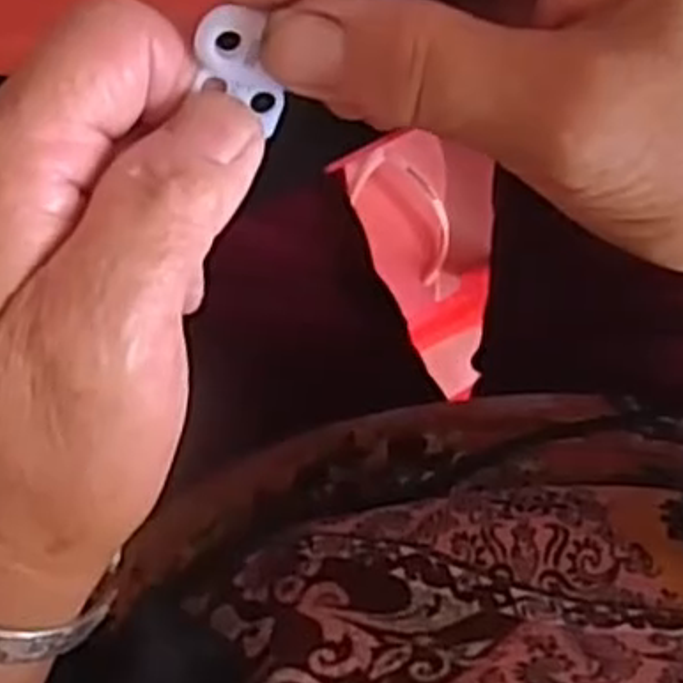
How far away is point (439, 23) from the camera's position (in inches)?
7.51

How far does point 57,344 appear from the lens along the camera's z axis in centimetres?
18.5

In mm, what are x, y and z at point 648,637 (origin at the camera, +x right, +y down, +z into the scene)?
(65, 61, 245)

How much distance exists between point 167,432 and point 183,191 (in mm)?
44

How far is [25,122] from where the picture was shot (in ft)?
0.625

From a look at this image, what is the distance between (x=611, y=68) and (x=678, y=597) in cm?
13.2

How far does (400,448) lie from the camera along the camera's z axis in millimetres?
373

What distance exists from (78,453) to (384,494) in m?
0.184

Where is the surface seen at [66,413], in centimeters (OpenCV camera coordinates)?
(-4.6, 1.1, 18.8)

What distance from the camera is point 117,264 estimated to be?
0.187m

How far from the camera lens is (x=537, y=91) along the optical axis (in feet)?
0.604

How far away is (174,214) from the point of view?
0.636 feet

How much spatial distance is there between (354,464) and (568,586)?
112 millimetres

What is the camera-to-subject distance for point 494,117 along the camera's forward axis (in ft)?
0.616

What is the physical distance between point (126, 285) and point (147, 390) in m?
0.019

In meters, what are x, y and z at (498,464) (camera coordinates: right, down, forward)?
(0.050, 0.038, 0.363)

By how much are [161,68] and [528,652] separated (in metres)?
0.148

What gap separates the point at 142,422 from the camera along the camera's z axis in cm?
19.6
